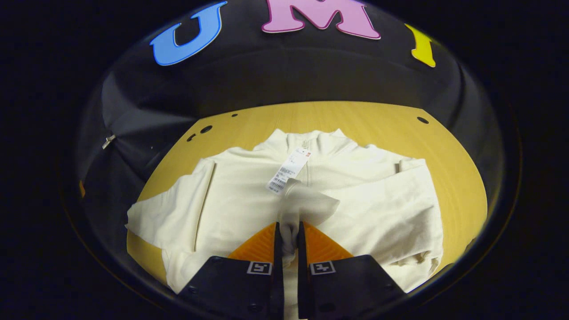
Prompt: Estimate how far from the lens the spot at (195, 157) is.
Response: Maybe 0.352 m.

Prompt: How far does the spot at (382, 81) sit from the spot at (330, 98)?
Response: About 0.243 m apart.

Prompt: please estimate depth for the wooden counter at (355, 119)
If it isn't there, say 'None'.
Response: Maybe 0.381 m.

